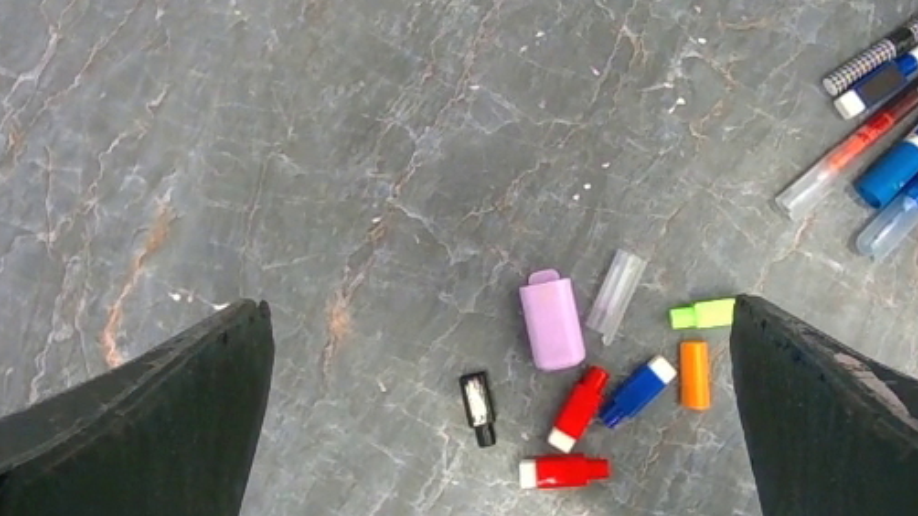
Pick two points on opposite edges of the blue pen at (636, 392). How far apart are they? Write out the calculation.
True size ≈ 4.0 cm
Edge pixels: (605, 424), (667, 362)
Apparent size = √((667 - 605)² + (424 - 362)²) = 88 px
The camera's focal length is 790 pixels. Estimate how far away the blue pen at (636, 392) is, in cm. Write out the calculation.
Depth = focal length × true size / apparent size = 790 × 4.0 / 88 = 35.9 cm
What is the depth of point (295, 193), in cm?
38.3
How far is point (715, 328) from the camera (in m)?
0.372
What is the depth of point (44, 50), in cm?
39.2
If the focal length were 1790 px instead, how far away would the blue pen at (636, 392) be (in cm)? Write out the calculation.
Depth = focal length × true size / apparent size = 1790 × 4.0 / 88 = 81.4 cm
